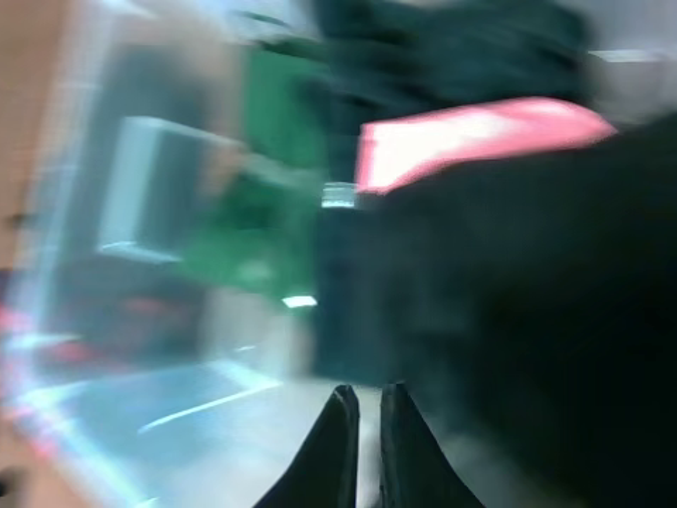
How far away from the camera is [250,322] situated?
35.0 cm

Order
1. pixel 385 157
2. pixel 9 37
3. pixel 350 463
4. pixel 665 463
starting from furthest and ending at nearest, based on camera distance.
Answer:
pixel 9 37
pixel 385 157
pixel 665 463
pixel 350 463

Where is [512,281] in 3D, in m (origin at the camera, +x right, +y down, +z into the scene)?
(0.067, 0.010, 0.170)

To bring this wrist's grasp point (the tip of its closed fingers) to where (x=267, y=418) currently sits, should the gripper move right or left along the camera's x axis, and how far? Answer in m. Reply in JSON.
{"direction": "left", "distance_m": 0.056}

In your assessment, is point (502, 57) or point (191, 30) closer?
point (502, 57)

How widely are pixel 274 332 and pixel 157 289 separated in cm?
8.5

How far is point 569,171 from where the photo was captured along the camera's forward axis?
6.41 inches

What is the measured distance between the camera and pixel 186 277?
0.33 meters

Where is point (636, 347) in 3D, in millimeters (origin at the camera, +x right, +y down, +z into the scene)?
(102, 32, 149)

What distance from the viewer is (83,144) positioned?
0.28 m

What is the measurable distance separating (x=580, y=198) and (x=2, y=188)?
0.86 metres

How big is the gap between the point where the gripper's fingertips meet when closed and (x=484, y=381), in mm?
94

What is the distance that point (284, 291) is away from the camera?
28.2 cm

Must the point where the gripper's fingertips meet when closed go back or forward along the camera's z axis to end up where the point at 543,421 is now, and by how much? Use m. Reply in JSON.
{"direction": "forward", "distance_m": 0.066}

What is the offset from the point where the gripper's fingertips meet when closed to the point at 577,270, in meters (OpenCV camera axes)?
(0.080, -0.029, 0.065)

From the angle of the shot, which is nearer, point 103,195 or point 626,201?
point 626,201

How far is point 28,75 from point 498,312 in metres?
0.84

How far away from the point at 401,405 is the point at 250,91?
24.2cm

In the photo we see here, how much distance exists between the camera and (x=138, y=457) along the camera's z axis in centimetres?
25.2

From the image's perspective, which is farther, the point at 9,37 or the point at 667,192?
the point at 9,37

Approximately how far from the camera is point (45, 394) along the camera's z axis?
28.4cm

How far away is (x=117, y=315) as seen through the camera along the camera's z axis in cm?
30.7

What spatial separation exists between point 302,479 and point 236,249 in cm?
24.4

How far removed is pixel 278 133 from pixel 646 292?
20.4 cm

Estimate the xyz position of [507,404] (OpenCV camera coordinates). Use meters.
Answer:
(0.064, 0.057, 0.168)

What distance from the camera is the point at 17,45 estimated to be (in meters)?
0.78

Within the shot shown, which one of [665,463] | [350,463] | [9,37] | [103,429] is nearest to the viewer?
[350,463]
